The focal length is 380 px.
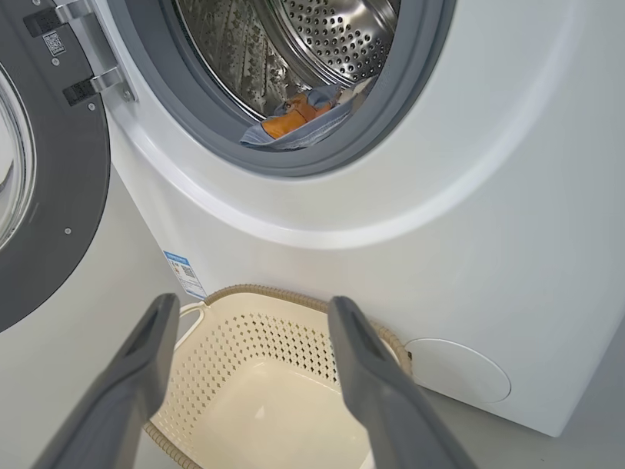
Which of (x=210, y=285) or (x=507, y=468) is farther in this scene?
(x=210, y=285)

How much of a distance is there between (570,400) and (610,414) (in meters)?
0.12

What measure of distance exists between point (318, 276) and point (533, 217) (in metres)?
0.21

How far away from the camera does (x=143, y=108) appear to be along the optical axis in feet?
1.39

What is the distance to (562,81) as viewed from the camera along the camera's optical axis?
21.7 centimetres

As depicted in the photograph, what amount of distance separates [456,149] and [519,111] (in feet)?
0.15

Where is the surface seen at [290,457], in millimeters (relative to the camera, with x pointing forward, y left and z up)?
(423, 25, -254)

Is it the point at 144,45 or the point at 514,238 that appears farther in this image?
the point at 144,45

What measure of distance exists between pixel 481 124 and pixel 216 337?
15.36 inches

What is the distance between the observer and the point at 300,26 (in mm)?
571

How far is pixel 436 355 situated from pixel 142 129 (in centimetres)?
42.3

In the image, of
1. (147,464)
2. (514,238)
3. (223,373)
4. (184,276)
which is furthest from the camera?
(184,276)

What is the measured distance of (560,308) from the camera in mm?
292

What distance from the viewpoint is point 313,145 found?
1.126 feet

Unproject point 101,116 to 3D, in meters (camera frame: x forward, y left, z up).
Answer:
(0.404, 0.245, 0.139)

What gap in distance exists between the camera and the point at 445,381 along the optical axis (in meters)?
0.41

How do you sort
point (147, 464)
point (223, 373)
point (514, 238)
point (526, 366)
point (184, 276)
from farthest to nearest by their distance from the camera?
point (184, 276) → point (223, 373) → point (147, 464) → point (526, 366) → point (514, 238)

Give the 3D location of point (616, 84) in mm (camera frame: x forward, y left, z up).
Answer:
(203, -145, 72)

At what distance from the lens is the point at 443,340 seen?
14.84 inches

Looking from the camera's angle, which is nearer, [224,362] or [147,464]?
[147,464]

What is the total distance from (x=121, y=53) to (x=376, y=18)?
35.2 centimetres

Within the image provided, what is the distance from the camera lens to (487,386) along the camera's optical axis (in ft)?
1.25

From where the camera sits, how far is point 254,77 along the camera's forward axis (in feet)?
1.78
